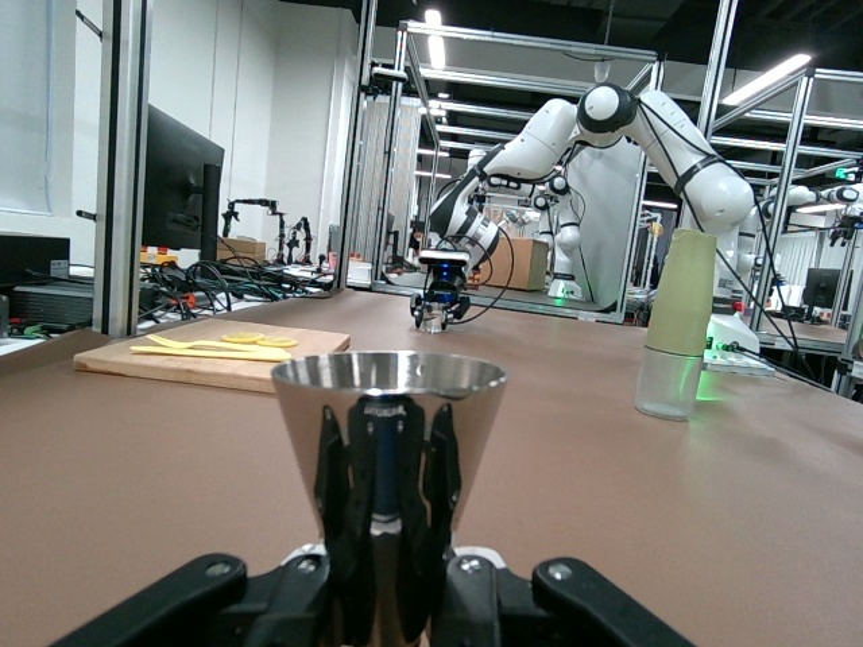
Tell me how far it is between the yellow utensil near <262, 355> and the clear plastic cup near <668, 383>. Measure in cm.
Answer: 50
